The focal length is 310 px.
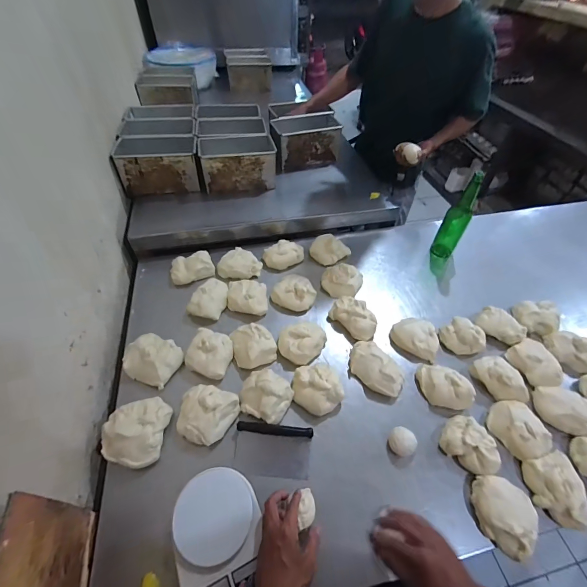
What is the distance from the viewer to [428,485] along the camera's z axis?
60.3 cm

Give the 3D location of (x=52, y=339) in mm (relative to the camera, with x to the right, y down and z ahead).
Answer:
(-458, 88, 587)

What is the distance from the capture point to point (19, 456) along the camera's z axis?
1.607 feet

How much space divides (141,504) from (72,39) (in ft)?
3.90

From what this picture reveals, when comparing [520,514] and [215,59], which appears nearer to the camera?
[520,514]

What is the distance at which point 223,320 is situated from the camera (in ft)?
2.82

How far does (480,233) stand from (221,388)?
1148 millimetres

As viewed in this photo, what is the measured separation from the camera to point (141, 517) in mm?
582

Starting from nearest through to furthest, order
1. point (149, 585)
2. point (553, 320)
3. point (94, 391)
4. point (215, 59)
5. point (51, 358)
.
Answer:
point (149, 585) → point (51, 358) → point (94, 391) → point (553, 320) → point (215, 59)

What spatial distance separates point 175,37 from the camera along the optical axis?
1940mm

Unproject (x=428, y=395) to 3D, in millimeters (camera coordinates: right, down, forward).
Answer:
(314, 238, 717)

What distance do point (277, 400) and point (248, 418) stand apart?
0.08m

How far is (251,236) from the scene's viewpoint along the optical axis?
107.8 centimetres

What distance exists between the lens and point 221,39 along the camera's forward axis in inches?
79.71

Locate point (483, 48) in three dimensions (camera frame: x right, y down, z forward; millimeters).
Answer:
(581, -748, 940)

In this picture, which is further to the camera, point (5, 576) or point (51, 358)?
point (51, 358)

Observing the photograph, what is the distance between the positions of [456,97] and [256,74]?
1.36 metres

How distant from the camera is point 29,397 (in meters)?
0.53

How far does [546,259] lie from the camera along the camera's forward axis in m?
1.10

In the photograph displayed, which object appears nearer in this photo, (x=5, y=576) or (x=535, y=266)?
(x=5, y=576)

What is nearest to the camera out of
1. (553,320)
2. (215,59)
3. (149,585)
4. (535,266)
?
(149,585)

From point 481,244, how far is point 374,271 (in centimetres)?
54.3

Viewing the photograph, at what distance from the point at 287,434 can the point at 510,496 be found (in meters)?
0.43
